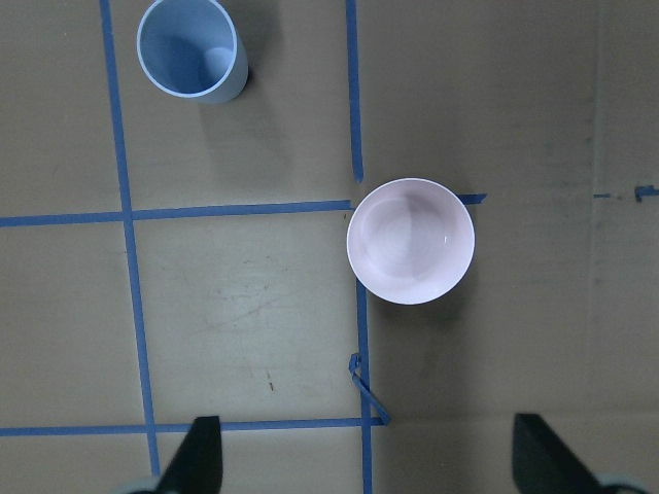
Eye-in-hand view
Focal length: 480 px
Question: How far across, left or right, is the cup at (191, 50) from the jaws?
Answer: Left by 14.5 centimetres.

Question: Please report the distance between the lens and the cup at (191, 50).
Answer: 44.7 centimetres.

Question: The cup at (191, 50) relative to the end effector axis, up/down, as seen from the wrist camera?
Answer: Up by 21.2 centimetres.

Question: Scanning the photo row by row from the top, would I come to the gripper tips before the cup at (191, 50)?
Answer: No.

